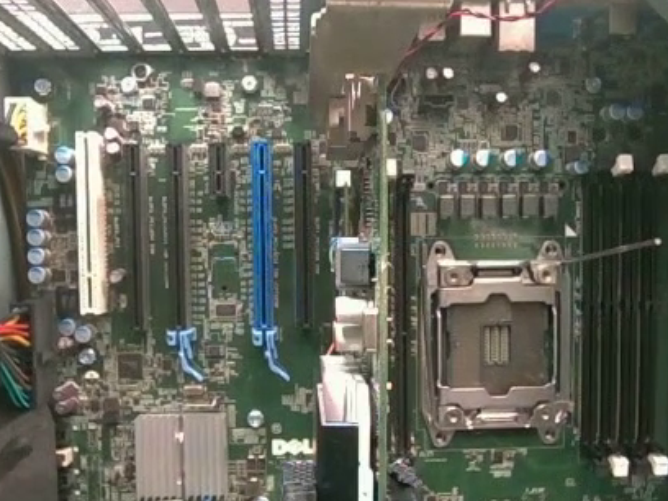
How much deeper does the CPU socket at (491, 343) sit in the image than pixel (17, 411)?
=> 4.8cm
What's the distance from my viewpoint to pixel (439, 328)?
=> 31.8cm
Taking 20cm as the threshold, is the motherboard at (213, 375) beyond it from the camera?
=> yes
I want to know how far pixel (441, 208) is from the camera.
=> 31.9cm
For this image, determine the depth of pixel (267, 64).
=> 31.9cm
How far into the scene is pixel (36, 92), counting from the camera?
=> 31.2cm
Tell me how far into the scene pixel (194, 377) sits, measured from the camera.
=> 31.5cm
